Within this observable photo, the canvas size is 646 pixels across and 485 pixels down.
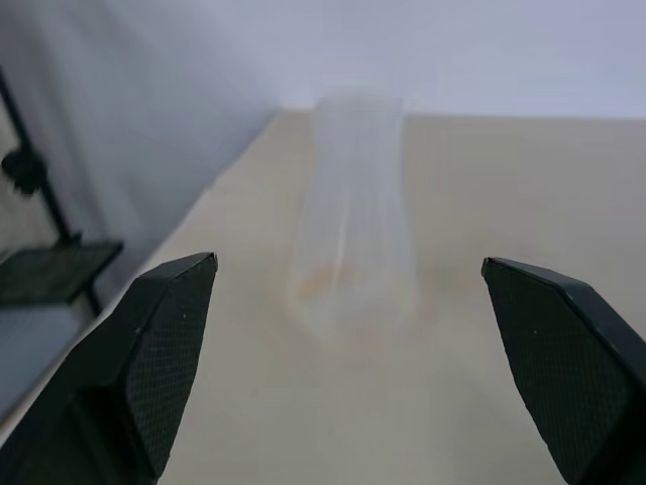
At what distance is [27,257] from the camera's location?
75.8cm

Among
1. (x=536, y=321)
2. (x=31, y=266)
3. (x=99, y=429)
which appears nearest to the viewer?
(x=99, y=429)

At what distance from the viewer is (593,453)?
0.207ft

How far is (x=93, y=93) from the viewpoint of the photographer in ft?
2.517

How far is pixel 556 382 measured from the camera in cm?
7.2

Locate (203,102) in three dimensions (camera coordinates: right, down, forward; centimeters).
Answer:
(-22.7, -26.9, 75.3)

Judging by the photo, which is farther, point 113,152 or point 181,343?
point 113,152

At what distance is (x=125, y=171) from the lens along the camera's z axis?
2.681 ft

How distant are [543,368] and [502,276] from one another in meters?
0.025

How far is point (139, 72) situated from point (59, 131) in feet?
0.715

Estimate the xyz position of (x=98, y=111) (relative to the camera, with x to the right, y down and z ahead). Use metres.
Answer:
(-0.442, -0.261, 0.776)

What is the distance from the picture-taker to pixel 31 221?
79.5cm

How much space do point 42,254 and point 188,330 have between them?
2.817 ft

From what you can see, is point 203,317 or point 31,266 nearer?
point 203,317

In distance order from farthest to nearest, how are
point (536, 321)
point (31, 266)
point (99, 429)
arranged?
point (31, 266) > point (536, 321) > point (99, 429)

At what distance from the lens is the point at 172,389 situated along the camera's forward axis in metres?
0.073

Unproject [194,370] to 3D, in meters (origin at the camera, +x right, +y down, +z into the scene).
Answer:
(-0.028, 0.028, 0.086)

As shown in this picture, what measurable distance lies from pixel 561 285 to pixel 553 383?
0.018 metres

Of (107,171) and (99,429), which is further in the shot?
(107,171)

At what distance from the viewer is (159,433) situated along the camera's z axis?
0.223ft

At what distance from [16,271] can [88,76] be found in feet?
1.296

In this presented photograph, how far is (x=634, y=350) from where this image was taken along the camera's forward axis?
6.1 centimetres

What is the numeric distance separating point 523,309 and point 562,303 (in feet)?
0.046
